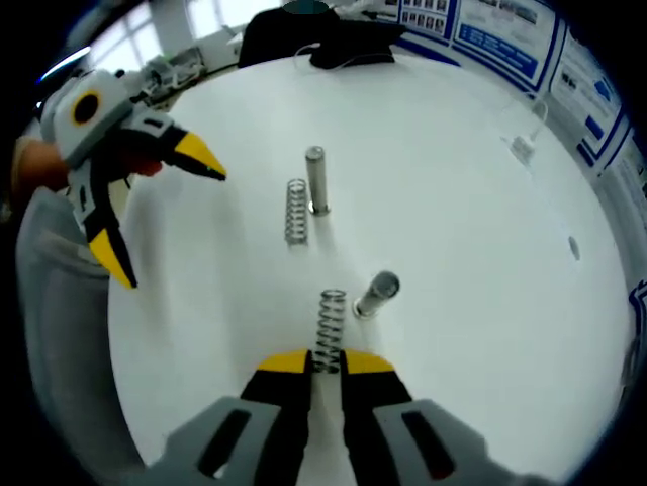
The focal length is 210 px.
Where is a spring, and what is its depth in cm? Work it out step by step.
Position in the image: (334, 299)
Endpoints: (317, 329), (342, 332)
Size in pixels = sqrt((342 - 317)^2 + (332 - 329)^2) = 25 px
Actual size ≈ 1.6 cm
Distance from the camera = focal length * actual size / size in pixels = 210 * 1.6 / 25 = 13.4 cm
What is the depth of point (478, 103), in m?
0.287
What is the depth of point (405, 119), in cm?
22.6
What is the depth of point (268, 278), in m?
0.142
